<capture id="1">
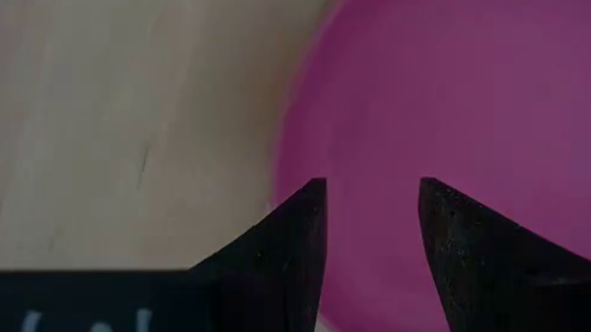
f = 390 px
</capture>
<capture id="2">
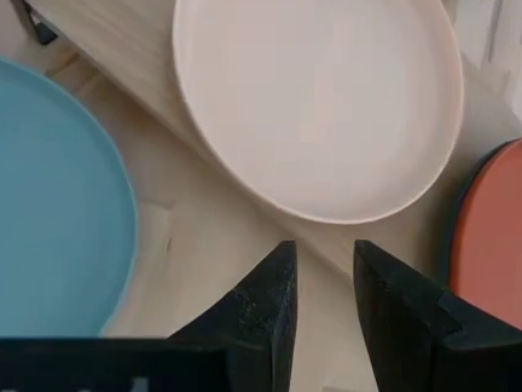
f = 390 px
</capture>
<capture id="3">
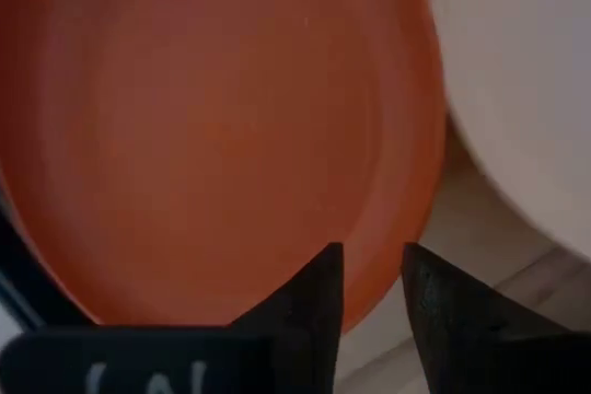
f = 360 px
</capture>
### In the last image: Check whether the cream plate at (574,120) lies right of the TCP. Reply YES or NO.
YES

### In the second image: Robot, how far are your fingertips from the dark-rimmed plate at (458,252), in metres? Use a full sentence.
From the end effector fingertips to the dark-rimmed plate at (458,252) it is 0.156 metres.

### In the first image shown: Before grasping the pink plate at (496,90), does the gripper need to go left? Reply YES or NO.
NO

